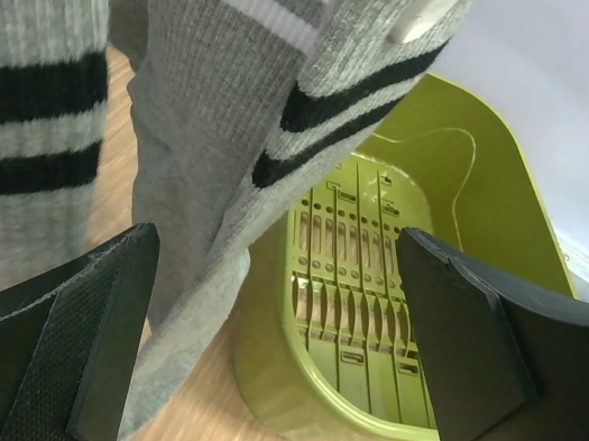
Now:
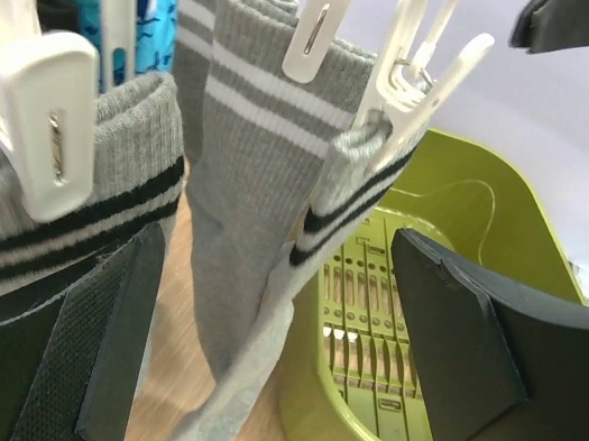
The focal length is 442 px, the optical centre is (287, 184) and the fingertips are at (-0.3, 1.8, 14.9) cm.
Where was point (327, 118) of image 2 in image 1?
out of view
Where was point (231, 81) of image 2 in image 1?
out of view
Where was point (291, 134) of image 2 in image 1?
[268, 16]
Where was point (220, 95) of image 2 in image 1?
out of view
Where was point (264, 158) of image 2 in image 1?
[228, 53]
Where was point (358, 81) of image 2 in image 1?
out of view
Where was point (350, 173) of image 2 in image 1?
[373, 18]
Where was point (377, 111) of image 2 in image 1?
out of view
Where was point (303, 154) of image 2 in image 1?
[282, 48]
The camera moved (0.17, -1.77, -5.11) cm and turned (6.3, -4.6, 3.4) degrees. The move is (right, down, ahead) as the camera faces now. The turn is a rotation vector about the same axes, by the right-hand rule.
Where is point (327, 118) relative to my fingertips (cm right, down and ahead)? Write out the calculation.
Same point in image 1: out of view, so can't triangulate
Estimated depth ~ 19.8 cm
Right of the camera = (x - centre x) * depth / focal length = (327 - 287) * 19.8 / 442 = 1.8 cm
Down from the camera = (y - centre y) * depth / focal length = (118 - 184) * 19.8 / 442 = -3.0 cm
Offset = (right, down, depth) - fingertips = (1.8, -3.0, 19.8) - (-0.3, 1.8, 14.9) = (2.1, -4.8, 4.9) cm
Would closing now pinch that exact spot? no
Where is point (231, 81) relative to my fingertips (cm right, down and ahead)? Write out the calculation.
Same point in image 1: out of view, so can't triangulate
Estimated depth ~ 20.6 cm
Right of the camera = (x - centre x) * depth / focal length = (231 - 287) * 20.6 / 442 = -2.6 cm
Down from the camera = (y - centre y) * depth / focal length = (81 - 184) * 20.6 / 442 = -4.8 cm
Offset = (right, down, depth) - fingertips = (-2.6, -4.8, 20.6) - (-0.3, 1.8, 14.9) = (-2.3, -6.6, 5.7) cm
Would closing now pinch that exact spot? no
